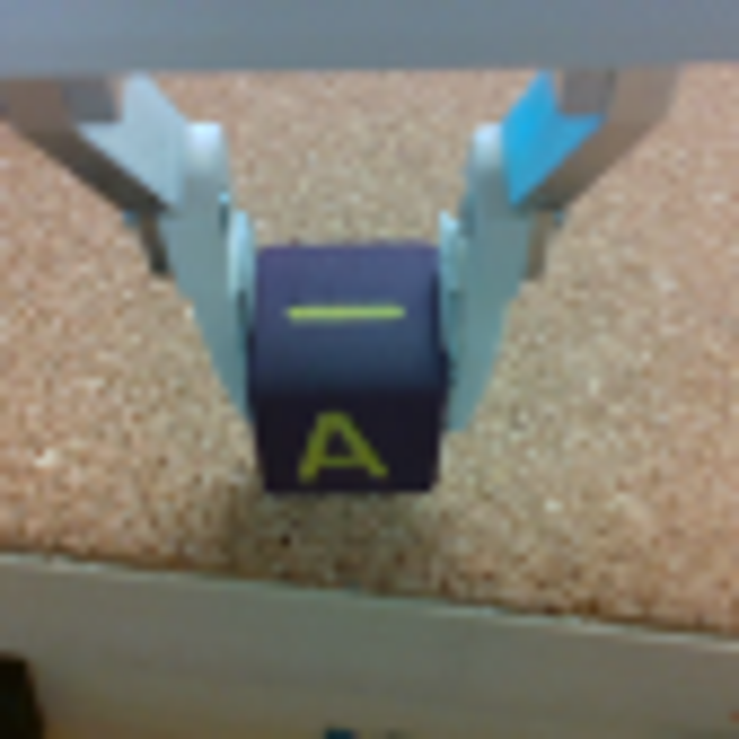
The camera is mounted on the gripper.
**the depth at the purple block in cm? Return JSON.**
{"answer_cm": 18.4}

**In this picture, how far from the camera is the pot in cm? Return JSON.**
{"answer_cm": null}

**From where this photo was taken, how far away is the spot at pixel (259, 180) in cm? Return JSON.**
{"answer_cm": 32.1}

